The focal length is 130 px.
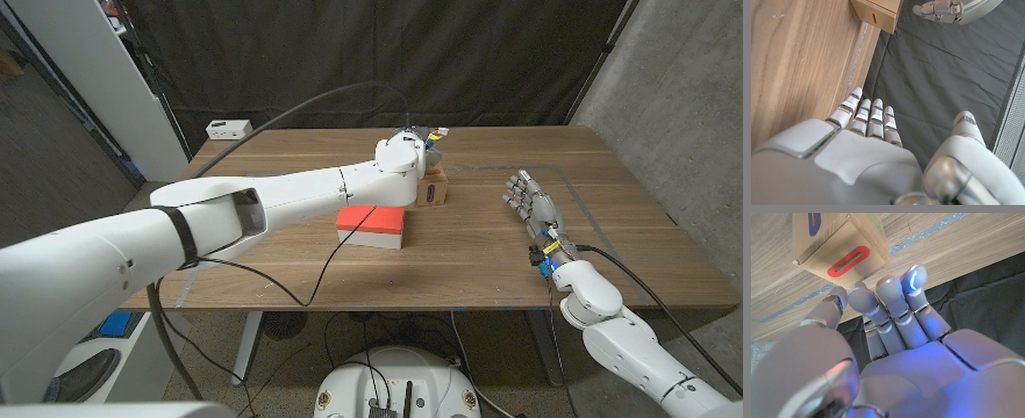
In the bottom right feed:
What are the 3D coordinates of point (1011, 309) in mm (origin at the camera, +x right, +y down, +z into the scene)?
(398, -17, 425)

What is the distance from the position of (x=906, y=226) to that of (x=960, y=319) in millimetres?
360

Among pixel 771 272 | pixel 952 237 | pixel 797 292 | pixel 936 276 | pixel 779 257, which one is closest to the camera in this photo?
pixel 779 257

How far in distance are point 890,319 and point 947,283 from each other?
0.471m

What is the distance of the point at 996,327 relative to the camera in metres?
0.428

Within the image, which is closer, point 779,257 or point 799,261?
point 799,261

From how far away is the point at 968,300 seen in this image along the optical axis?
47.0cm

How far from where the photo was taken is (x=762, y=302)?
32.0cm

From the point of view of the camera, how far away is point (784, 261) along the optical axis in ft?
0.768

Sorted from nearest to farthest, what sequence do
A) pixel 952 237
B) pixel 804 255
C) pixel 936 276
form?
pixel 804 255 < pixel 952 237 < pixel 936 276

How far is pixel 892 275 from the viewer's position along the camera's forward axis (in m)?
0.362

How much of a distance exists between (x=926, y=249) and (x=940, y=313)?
0.832ft

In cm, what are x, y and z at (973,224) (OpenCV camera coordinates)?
(17.9, -17.5, 27.6)

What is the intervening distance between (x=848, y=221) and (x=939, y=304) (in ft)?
1.478

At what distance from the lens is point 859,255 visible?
154 mm

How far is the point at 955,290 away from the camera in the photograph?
0.489 m

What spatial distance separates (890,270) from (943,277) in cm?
21.4

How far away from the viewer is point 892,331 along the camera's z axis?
0.335ft

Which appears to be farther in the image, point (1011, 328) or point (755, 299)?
point (1011, 328)

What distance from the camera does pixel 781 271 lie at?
25.2cm

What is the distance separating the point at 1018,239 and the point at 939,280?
0.708ft

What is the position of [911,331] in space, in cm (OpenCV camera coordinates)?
(1.7, 1.1, 9.4)

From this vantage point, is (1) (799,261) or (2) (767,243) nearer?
(1) (799,261)
